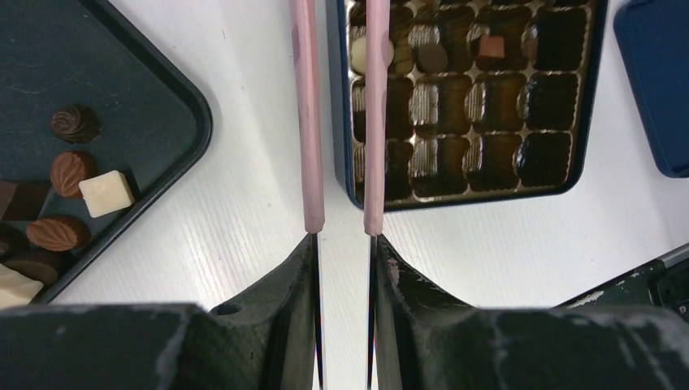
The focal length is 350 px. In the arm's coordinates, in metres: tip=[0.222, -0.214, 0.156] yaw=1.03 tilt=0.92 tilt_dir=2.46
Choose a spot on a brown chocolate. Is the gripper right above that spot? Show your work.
Brown chocolate: at (75, 168)
Spot straight below the gripper: (315, 223)
Gap right in the picture ≈ -0.171 m
Gap up in the picture ≈ 0.042 m
Picture right, in the arm's axes = (cos(yaw), sin(yaw)) = (cos(1.03), sin(1.03)) = (0.515, 0.857)
Picture up, in the arm's axes = (-sin(yaw), cos(yaw)) = (-0.857, 0.515)
Move = gap right × picture right + gap up × picture up = -0.171 × (0.515, 0.857) + 0.042 × (-0.857, 0.515) = (-0.124, -0.125) m
New position = tip + move = (0.222, -0.214) + (-0.124, -0.125) = (0.098, -0.339) m
Length of the move = √((-0.124)² + (-0.125)²) = 0.176 m
Lined up (within 0.02 m)? 0.176 ≥ 0.02, so no
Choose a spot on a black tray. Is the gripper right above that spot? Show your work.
Black tray: at (80, 58)
Spot straight below the gripper: (315, 223)
Gap right in the picture ≈ -0.175 m
Gap up in the picture ≈ 0.124 m
Picture right, in the arm's axes = (cos(yaw), sin(yaw)) = (cos(1.03), sin(1.03)) = (0.515, 0.857)
Picture up, in the arm's axes = (-sin(yaw), cos(yaw)) = (-0.857, 0.515)
Move = gap right × picture right + gap up × picture up = -0.175 × (0.515, 0.857) + 0.124 × (-0.857, 0.515) = (-0.196, -0.086) m
New position = tip + move = (0.222, -0.214) + (-0.196, -0.086) = (0.026, -0.300) m
Length of the move = √((-0.196)² + (-0.086)²) = 0.214 m
Lined up (within 0.02 m)? 0.214 ≥ 0.02, so no
